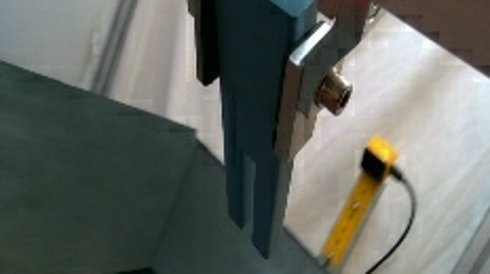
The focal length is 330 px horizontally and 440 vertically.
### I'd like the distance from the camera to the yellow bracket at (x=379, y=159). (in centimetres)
51.5 cm

